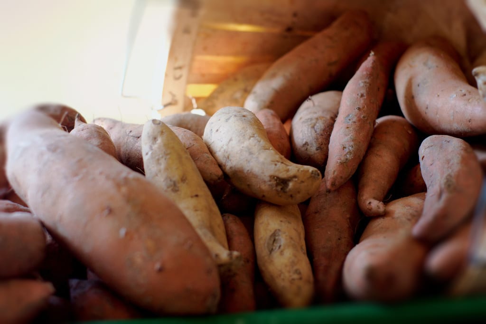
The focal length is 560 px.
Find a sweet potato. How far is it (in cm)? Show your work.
Location: (110, 219)
Edges: (8, 128), (214, 309)
Apparent size = sqrt((214 - 8)^2 + (309 - 128)^2) = 274 px
Actual size: about 20.0 cm
Depth = focal length * actual size / apparent size = 560 * 20.0 / 274 = 40.9 cm
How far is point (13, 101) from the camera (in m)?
0.422
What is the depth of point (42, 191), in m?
0.433
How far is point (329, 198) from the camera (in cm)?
54.5
